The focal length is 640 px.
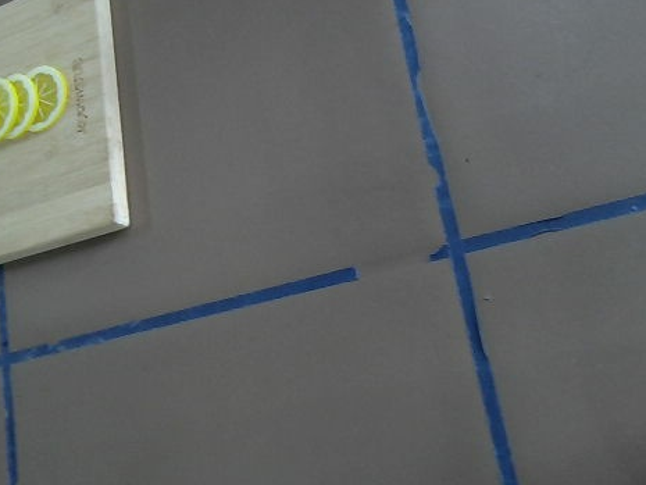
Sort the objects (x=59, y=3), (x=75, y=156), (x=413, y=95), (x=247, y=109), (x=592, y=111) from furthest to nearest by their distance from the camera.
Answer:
(x=59, y=3) > (x=75, y=156) > (x=247, y=109) > (x=413, y=95) > (x=592, y=111)

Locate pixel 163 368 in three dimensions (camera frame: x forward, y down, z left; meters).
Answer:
(0.501, 0.098, 0.123)

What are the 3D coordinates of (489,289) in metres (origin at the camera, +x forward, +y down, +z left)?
(0.420, 0.031, -0.110)

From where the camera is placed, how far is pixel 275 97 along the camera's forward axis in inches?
19.84

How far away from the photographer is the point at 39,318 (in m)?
0.553

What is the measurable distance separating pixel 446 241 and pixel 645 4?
0.201 metres

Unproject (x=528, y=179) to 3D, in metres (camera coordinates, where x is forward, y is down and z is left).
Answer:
(0.422, -0.041, -0.136)

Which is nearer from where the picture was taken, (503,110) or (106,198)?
(503,110)

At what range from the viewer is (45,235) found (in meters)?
0.544

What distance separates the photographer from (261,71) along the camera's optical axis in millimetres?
513

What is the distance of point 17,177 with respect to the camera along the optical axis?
0.567 metres

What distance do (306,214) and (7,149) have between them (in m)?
0.291

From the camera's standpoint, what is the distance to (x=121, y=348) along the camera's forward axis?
51.8 centimetres

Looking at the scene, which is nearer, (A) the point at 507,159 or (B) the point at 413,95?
(A) the point at 507,159

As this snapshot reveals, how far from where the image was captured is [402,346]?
435mm

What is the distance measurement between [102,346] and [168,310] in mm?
68

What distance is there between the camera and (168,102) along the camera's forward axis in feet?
1.777

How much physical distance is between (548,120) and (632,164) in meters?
0.061

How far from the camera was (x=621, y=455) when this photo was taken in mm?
375

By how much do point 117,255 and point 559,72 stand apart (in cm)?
36.7

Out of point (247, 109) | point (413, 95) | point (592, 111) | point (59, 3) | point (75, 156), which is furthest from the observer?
point (59, 3)

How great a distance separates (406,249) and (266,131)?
0.488 ft

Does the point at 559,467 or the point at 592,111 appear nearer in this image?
the point at 559,467
